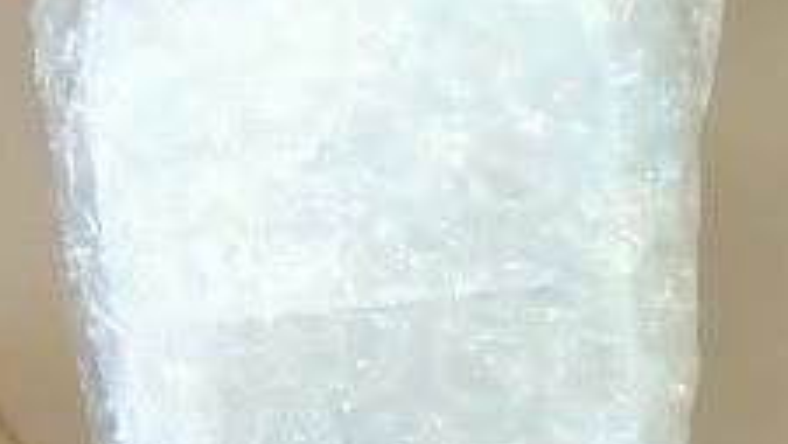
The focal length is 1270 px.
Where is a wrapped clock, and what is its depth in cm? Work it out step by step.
Location: (401, 396)
Opposite edges: (81, 344), (693, 377)
Span in pixels = sqrt((693 - 81)^2 + (377 - 344)^2) = 613 px
Physical span: about 5.5 cm
Depth = focal length * physical span / span in pixels = 1270 * 5.5 / 613 = 11.4 cm
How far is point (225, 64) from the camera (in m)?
0.105
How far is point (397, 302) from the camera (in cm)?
10.6
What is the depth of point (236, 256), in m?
0.107
